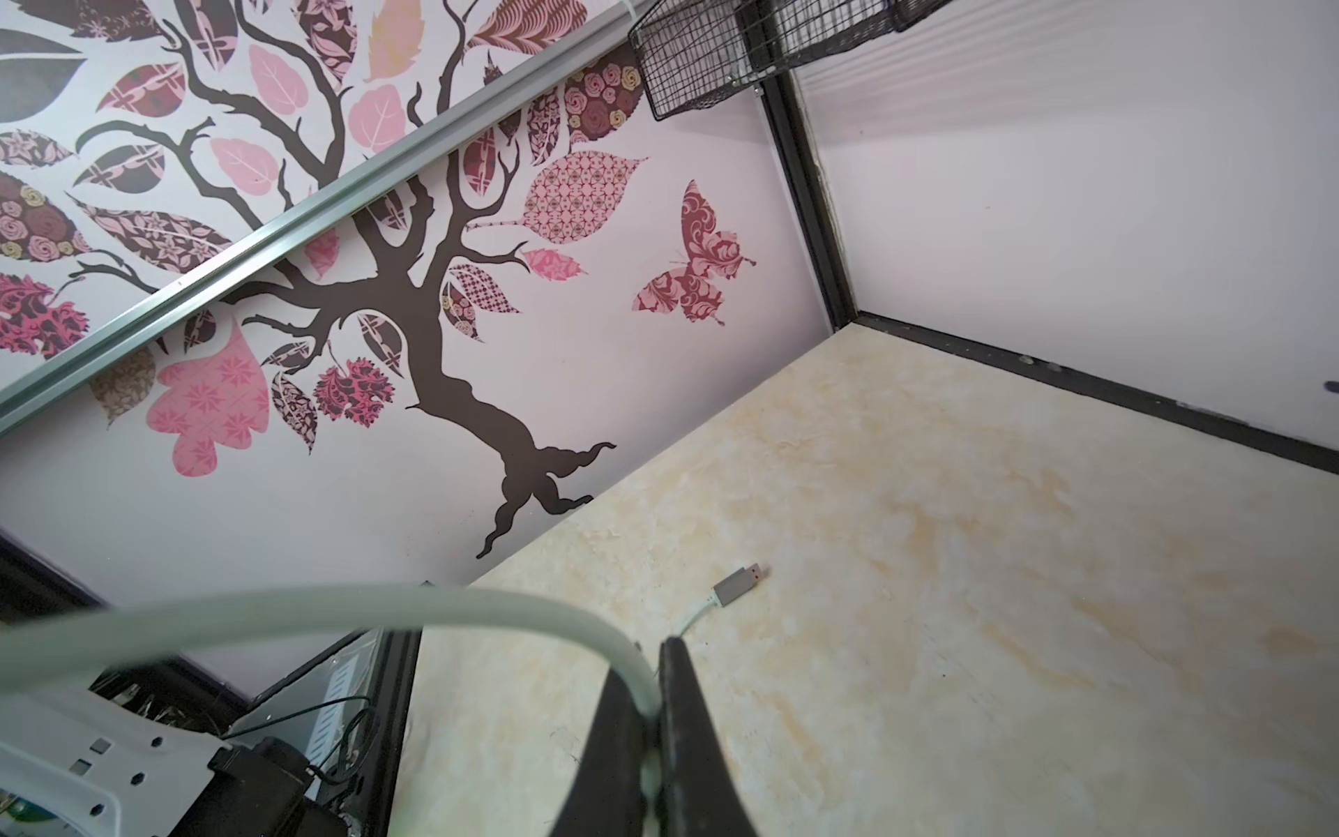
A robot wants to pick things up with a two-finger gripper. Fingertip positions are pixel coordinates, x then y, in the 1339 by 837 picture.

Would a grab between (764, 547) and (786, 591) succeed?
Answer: No

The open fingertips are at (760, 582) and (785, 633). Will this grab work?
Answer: No

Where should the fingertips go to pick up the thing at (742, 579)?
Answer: [[703, 604], [777, 565]]

